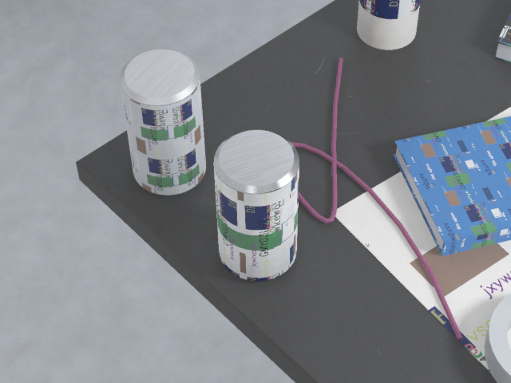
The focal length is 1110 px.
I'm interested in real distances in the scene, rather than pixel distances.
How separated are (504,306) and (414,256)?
95 millimetres

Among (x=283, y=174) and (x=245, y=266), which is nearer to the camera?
(x=283, y=174)

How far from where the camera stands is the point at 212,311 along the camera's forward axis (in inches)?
76.80

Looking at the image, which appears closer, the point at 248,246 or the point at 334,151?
the point at 248,246

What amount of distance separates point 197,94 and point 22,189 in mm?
1286

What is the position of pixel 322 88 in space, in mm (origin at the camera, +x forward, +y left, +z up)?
(1074, -64, 99)

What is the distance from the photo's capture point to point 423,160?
3.234 ft

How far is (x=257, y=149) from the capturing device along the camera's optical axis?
85.9 cm

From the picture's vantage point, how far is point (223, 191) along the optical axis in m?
0.851

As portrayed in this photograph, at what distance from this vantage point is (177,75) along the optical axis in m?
0.913

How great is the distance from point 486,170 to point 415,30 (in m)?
0.201

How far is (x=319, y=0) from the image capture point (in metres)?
2.485

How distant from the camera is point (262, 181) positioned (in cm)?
83.8

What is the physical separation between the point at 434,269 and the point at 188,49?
60.24 inches

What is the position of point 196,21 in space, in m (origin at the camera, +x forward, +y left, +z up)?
(2.443, 0.131, 0.373)

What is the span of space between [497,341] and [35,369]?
1.179 meters

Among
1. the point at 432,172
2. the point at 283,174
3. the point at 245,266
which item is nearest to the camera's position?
the point at 283,174

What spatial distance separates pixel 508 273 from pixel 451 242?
0.054 m

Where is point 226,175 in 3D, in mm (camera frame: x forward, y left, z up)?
(843, 22, 12)

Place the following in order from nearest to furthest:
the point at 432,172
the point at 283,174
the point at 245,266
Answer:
the point at 283,174 → the point at 245,266 → the point at 432,172

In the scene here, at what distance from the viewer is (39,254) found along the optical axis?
6.682 feet

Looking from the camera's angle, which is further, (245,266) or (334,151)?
(334,151)

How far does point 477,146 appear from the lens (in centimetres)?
99.6
